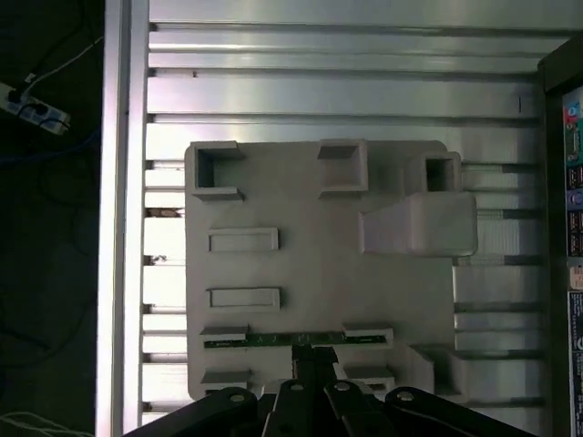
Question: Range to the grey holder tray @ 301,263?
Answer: Roughly 29.2 cm from the viewpoint.

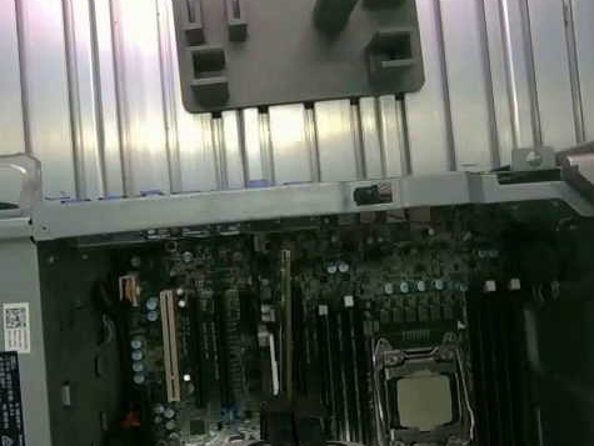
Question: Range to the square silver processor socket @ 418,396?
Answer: Roughly 40.0 cm from the viewpoint.

